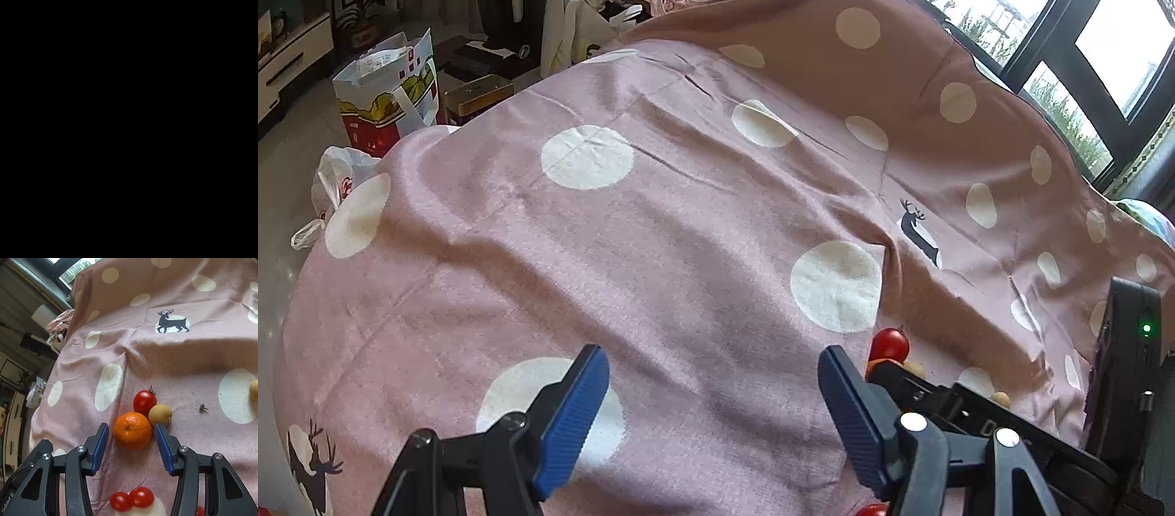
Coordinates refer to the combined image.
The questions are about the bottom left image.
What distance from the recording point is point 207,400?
0.121 meters

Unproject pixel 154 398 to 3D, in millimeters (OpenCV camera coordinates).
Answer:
(30, 14, 139)

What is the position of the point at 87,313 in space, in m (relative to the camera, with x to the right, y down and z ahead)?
(-0.172, -0.305, 0.417)

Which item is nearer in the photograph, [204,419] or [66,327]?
[204,419]

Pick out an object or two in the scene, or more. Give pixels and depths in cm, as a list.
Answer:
- cherry tomato (144, 402): 13.7 cm
- orange mandarin (131, 430): 11.5 cm
- tan longan (160, 415): 12.2 cm
- pink dotted cloth (182, 361): 14.5 cm

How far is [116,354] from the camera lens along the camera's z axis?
195 mm

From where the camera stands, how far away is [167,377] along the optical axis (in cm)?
15.7

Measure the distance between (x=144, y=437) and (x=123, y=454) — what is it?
0.142 ft

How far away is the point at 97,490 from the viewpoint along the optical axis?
0.327 feet

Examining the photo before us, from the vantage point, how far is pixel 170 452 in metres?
0.069

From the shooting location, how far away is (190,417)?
4.86 inches

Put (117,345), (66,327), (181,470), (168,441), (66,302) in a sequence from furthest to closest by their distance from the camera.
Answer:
(66,302)
(66,327)
(117,345)
(168,441)
(181,470)

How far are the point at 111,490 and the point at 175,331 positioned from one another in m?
0.259

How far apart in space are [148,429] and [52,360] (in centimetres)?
184.0

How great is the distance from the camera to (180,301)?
0.710ft

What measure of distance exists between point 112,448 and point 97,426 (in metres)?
0.033

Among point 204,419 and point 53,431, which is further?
point 53,431

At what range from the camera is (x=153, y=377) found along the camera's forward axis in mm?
165
